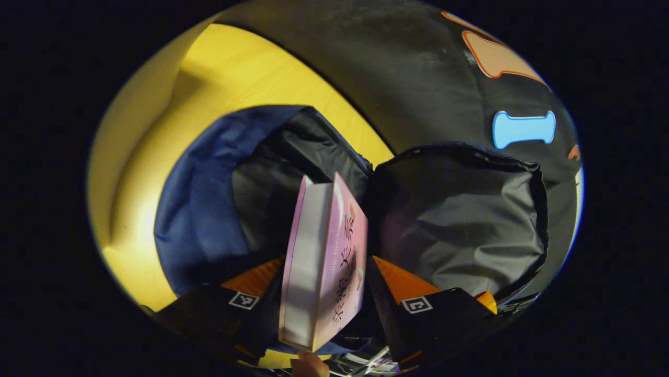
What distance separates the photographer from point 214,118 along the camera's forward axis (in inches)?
5.88

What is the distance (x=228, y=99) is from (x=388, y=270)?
0.284 m

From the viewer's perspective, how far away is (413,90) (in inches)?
10.21

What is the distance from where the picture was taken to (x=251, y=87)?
18.4cm

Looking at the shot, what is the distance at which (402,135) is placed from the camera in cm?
42.4

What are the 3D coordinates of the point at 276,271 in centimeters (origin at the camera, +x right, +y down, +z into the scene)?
(-4.3, 6.8, 10.7)

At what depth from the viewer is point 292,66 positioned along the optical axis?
23.0 centimetres

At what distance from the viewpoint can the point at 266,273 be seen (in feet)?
0.334

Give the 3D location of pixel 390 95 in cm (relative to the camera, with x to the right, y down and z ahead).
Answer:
(12.3, -23.3, 29.2)

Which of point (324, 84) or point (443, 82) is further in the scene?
point (324, 84)

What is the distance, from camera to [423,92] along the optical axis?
25.6cm

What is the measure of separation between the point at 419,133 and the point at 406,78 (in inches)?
7.64

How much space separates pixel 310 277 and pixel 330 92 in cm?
36.9

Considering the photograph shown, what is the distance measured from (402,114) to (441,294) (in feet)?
1.337

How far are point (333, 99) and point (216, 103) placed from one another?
0.246 meters

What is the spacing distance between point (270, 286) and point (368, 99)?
1.318 ft

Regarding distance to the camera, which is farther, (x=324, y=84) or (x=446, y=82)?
(x=324, y=84)

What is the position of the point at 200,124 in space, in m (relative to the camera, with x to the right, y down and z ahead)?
(-0.158, -0.089, 0.137)

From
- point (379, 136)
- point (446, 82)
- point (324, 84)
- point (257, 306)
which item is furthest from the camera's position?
point (379, 136)

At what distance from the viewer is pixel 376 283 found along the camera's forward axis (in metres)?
0.099

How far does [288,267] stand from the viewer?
8.3cm

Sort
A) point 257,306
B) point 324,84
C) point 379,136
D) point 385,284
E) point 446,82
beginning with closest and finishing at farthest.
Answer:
point 257,306 < point 385,284 < point 446,82 < point 324,84 < point 379,136

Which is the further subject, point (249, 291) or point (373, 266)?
point (373, 266)
